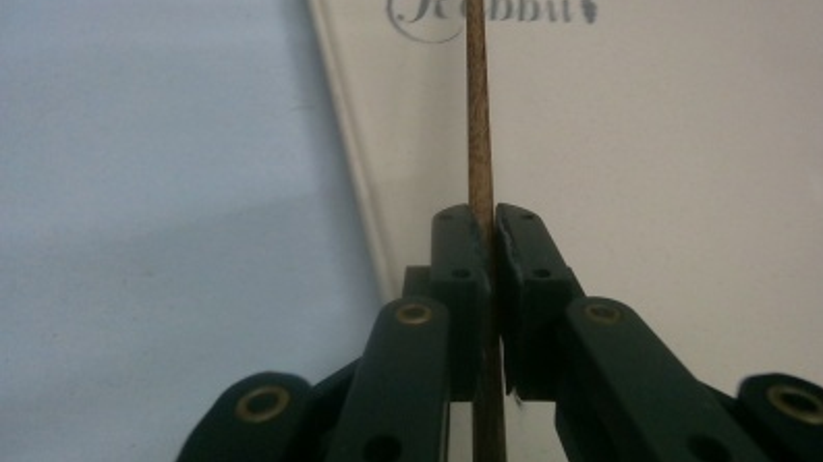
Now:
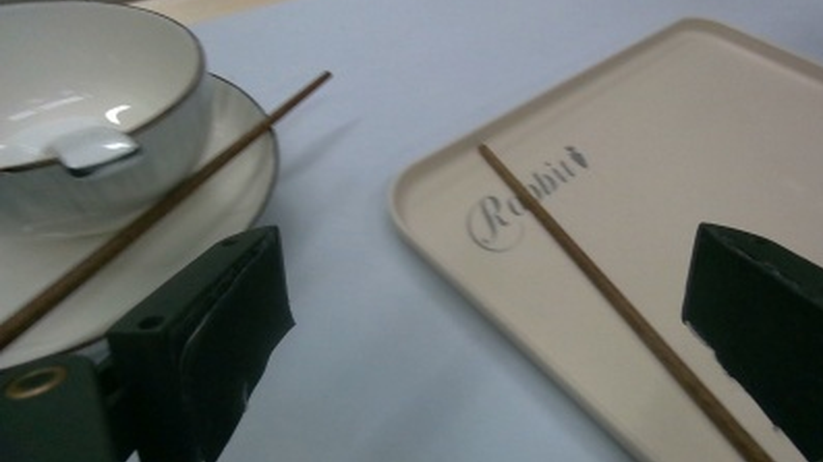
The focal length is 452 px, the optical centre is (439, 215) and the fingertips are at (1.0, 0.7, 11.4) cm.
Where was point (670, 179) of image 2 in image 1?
[679, 93]
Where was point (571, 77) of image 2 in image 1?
out of view
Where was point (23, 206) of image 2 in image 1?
out of view
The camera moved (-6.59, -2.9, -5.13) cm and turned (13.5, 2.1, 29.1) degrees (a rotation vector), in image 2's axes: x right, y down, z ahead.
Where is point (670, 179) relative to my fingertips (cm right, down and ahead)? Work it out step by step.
Same point in image 1: (679, 93)
Lens distortion: small
Corrected for the turn = (679, 93) rotated by (-13.5, -2.1, -29.1) degrees = (588, 110)
Disparity in x = 588 - 670 = -82 px
Pixels from centre = 588 - 439 = 149 px
Depth = (focal length × move right - pixels from centre × move ahead) / disparity = (452 × (-6.59) - 149 × (-5.13)) / (-82) = (-2978.68 - (-764.37)) / (-82) = -2214.31 / (-82) = 27.0 cm
Right of the camera ≈ 13.9 cm
Down from the camera ≈ -2.2 cm
Offset = (right, down, depth) - fingertips = (13.9, -2.2, 27.0) - (1.0, 0.7, 11.4) = (12.9, -2.9, 15.6) cm
Would closing now pinch that exact spot? no
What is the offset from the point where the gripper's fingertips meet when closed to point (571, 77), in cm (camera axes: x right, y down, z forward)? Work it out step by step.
Same point in image 1: out of view, so can't triangulate
Depth by eye ≈ 31.0 cm
Right of the camera = (x - centre x) × depth / focal length = (571 - 439) × 31.0 / 452 = 9.1 cm
Down from the camera = (y - centre y) × depth / focal length = (77 - 215) × 31.0 / 452 = -9.5 cm
Offset = (right, down, depth) - fingertips = (9.1, -9.5, 31.0) - (1.0, 0.7, 11.4) = (8.1, -10.2, 19.6) cm
Would closing now pinch that exact spot? no
